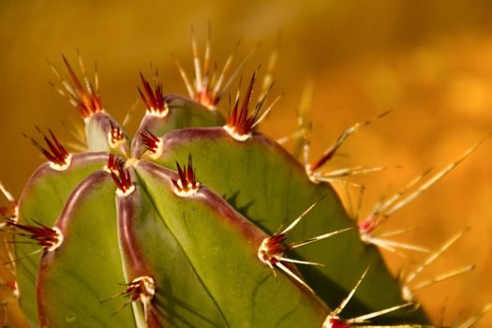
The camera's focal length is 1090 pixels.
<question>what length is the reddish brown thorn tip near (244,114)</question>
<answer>2 cm</answer>
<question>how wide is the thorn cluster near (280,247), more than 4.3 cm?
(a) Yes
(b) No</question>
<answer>(b) No</answer>
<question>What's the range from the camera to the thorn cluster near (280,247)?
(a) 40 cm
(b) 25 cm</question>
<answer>(b) 25 cm</answer>
